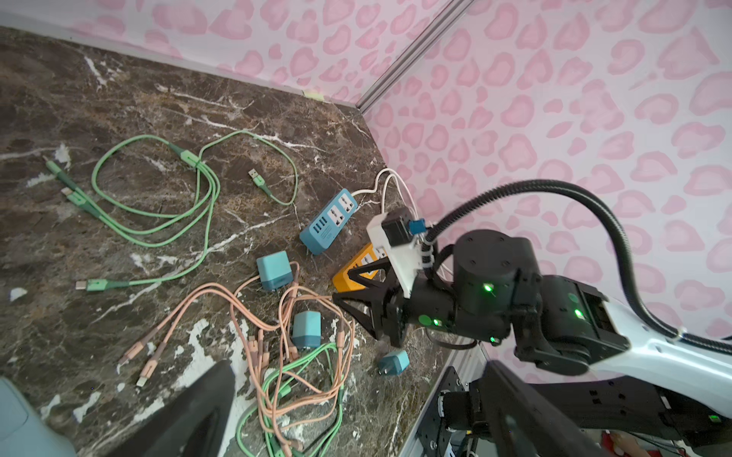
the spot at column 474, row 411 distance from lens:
47 cm.
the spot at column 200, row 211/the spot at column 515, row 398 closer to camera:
The spot at column 515, row 398.
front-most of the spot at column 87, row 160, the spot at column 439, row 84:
The spot at column 87, row 160.
